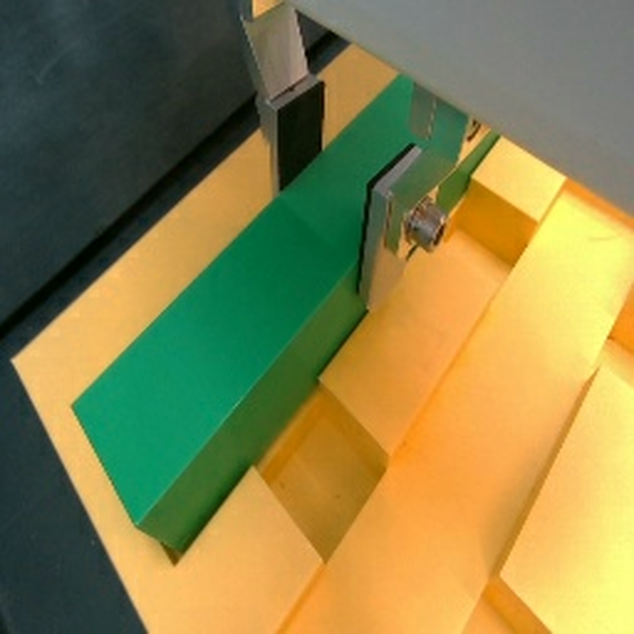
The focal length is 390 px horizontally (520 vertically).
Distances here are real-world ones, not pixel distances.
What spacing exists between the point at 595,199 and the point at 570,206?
1.0 cm

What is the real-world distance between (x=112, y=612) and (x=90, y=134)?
0.204m

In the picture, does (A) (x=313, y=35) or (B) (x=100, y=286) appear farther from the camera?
(A) (x=313, y=35)

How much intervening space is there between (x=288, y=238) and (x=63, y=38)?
8.01 inches

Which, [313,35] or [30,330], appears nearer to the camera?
[30,330]

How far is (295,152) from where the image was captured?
0.460 ft

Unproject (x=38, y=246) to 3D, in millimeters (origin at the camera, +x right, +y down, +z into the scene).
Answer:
(-163, -33, 231)

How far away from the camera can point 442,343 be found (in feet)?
0.475

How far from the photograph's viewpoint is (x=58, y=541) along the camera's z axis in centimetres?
17.8

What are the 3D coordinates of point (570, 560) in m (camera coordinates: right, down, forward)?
(0.076, 0.053, 0.112)

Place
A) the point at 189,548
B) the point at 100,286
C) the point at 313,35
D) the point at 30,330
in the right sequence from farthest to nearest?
1. the point at 313,35
2. the point at 30,330
3. the point at 100,286
4. the point at 189,548

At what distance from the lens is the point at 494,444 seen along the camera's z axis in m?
0.137

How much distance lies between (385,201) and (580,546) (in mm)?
96

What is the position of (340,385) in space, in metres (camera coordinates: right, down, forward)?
(0.011, 0.018, 0.141)

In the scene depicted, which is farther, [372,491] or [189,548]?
[372,491]

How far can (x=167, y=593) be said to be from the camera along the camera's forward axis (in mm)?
118

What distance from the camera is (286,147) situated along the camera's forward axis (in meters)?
0.135

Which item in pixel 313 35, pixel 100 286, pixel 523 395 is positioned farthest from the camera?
pixel 313 35

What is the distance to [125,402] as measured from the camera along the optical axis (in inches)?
4.18

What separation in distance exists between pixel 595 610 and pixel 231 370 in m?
0.113

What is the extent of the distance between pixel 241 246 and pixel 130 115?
6.89 inches

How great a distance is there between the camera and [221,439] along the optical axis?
108 mm

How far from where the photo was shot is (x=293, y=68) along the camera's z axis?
131 mm
